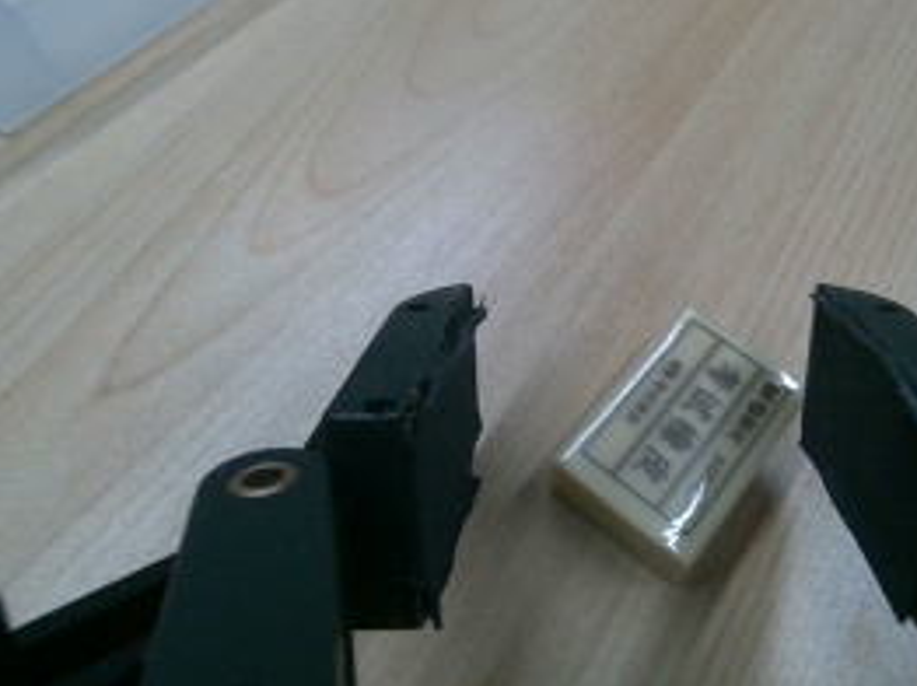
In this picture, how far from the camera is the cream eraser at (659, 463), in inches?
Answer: 4 in
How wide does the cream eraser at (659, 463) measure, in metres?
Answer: 0.02 m
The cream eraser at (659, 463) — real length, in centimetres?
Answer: 3 cm
